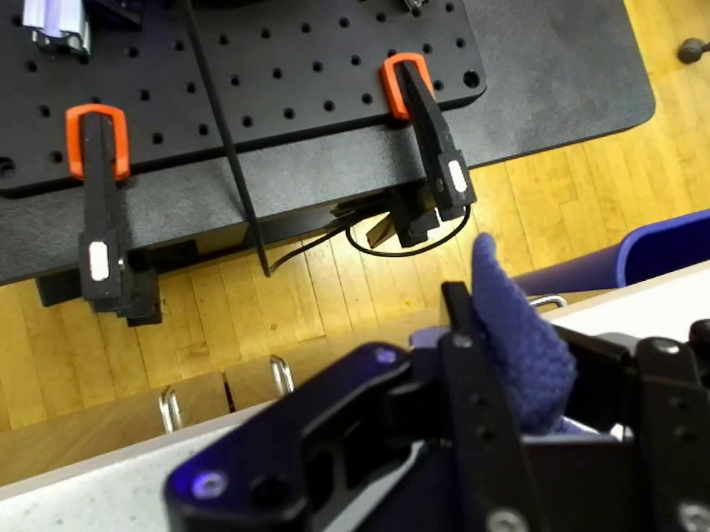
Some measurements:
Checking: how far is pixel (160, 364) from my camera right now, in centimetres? 107.1 centimetres
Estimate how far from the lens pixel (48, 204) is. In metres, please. 0.298 metres
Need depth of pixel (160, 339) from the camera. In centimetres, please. 107.4 centimetres
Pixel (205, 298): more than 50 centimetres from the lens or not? Yes
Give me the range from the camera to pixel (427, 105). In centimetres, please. 32.2 centimetres
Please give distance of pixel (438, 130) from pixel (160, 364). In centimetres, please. 91.1 centimetres
